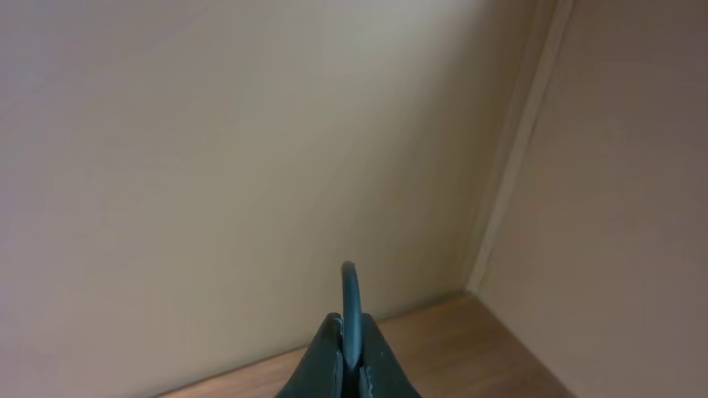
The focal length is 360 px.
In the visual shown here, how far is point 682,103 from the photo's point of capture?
0.431 m

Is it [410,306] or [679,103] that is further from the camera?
[410,306]

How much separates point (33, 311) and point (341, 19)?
1.668 feet

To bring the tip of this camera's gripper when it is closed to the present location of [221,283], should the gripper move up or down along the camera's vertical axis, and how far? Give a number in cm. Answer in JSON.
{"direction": "down", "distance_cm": 9.2}

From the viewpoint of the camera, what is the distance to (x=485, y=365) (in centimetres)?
67.4

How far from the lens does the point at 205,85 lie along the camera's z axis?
39.0 cm

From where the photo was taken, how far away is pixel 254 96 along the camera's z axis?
0.419m

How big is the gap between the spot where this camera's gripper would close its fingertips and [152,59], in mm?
371

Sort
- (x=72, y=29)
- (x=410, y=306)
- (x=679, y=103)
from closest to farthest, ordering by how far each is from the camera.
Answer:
(x=72, y=29)
(x=679, y=103)
(x=410, y=306)

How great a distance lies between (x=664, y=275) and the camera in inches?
18.75

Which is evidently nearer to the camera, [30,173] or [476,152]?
[30,173]

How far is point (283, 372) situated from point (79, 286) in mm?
355

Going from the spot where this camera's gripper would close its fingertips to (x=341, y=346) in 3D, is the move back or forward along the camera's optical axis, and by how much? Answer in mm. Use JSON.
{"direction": "back", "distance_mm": 21}

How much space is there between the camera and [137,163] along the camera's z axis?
399mm

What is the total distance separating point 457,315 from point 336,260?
1.104 feet

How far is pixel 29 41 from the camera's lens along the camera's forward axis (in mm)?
310

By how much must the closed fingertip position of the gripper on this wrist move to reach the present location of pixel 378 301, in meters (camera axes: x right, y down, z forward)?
(0.057, 0.172, 0.624)

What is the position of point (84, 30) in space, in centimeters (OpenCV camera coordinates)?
(-24.1, -15.2, 32.3)

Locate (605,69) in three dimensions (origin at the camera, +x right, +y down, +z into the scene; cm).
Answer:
(35.8, -18.1, 49.8)

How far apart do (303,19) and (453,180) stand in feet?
1.230

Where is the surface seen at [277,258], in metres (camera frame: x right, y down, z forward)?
(-0.113, 0.093, 0.552)

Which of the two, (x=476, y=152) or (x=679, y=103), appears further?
(x=476, y=152)

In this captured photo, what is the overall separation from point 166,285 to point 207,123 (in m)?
0.240

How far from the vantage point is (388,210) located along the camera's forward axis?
1.988 feet

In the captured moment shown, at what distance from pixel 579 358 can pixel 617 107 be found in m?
0.416

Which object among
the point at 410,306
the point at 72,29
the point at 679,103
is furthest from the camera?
the point at 410,306

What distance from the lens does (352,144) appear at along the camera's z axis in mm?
511
